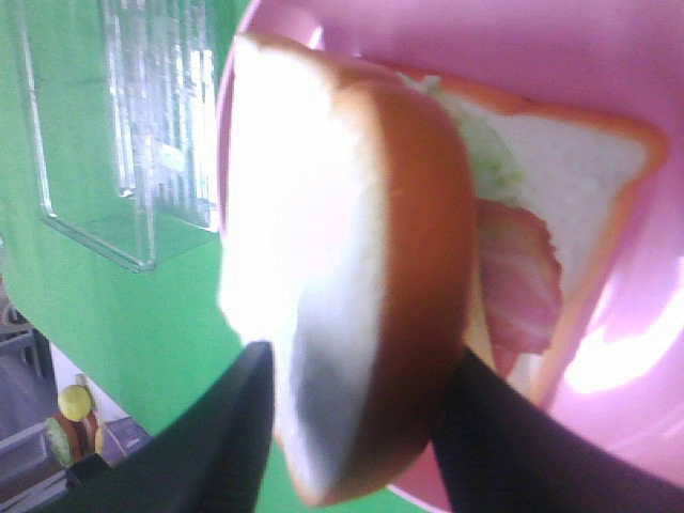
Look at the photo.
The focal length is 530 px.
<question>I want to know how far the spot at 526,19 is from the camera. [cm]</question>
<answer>The camera is 15.7 cm from the spot at 526,19.</answer>
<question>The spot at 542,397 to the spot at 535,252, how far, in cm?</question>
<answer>Best guess: 6.2 cm.</answer>
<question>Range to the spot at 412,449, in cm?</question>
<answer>The depth is 10.4 cm.</answer>
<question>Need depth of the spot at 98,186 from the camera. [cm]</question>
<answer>That's 36.4 cm.</answer>
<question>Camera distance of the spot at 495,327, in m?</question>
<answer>Roughly 0.152 m from the viewpoint.</answer>
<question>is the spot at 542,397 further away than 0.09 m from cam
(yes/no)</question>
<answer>yes</answer>
